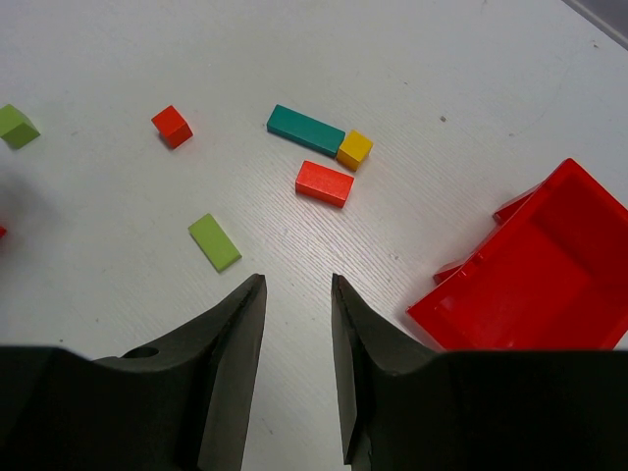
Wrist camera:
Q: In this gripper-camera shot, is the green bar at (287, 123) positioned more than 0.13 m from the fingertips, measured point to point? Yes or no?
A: Yes.
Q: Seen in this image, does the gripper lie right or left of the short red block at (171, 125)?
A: Right.
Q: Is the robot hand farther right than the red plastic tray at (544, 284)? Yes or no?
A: No.
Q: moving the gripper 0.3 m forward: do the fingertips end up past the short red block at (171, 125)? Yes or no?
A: Yes.
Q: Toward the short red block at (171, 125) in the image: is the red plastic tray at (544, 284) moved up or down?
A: Up.
